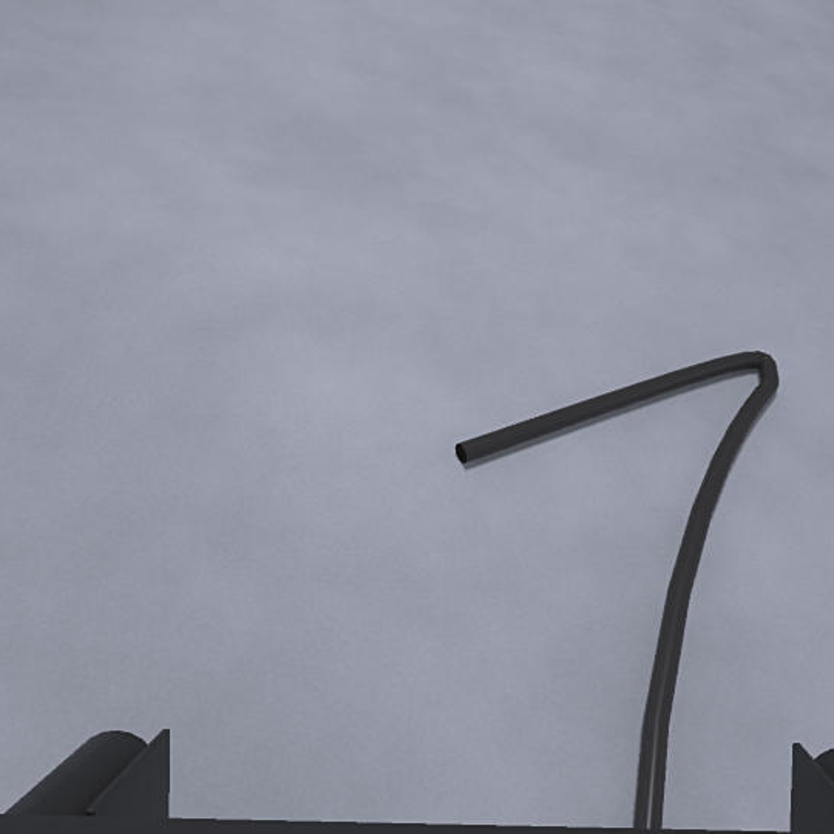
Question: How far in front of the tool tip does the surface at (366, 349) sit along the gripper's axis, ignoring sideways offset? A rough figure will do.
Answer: 11 centimeters

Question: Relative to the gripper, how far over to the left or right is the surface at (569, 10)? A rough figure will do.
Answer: right: 4 centimeters

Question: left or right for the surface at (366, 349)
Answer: left

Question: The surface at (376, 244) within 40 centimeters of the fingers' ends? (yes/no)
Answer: yes

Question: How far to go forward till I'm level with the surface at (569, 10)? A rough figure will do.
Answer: 29 centimeters

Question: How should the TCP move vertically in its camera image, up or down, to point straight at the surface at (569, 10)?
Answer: up

